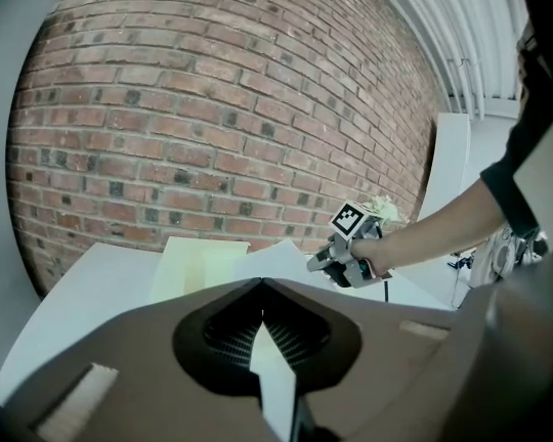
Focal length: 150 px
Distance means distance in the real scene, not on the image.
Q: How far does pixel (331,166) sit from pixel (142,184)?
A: ~60.0 cm
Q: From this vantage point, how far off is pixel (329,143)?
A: ~49.3 cm
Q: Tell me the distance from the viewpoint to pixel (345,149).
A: ~53.4 cm
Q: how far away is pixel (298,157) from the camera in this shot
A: ~46.3 cm
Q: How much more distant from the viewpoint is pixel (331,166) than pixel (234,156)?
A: ~15.1 cm
